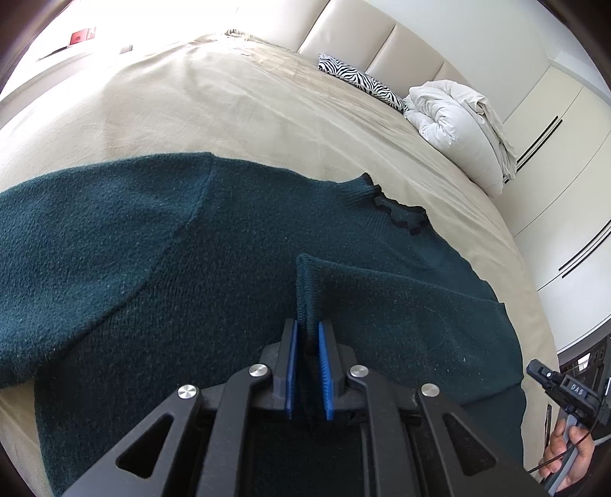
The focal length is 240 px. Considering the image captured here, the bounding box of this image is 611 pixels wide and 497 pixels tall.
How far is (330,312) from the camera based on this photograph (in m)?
0.134

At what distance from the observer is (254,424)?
54mm

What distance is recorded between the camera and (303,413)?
3.62 inches

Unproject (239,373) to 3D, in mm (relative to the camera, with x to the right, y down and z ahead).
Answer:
(-23, 37, 71)

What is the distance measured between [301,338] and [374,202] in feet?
0.529

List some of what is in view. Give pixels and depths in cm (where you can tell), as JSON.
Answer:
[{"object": "padded headboard", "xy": [382, 41]}, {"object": "bed", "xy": [228, 107], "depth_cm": 22.7}]

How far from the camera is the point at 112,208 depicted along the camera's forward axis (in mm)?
97

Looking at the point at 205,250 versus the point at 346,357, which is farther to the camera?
the point at 205,250

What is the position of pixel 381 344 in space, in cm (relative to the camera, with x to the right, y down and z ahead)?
(4.9, 5.3, 14.1)

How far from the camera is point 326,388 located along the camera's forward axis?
7.1cm

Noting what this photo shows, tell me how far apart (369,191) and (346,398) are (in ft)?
0.648

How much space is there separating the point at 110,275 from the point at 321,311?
4.42 inches

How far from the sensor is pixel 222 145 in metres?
0.179

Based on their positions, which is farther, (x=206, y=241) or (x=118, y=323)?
(x=206, y=241)

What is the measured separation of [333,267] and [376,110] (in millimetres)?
885

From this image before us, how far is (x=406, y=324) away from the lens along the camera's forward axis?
6.29 inches

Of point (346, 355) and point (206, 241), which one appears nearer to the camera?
point (346, 355)

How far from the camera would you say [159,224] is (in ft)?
0.355
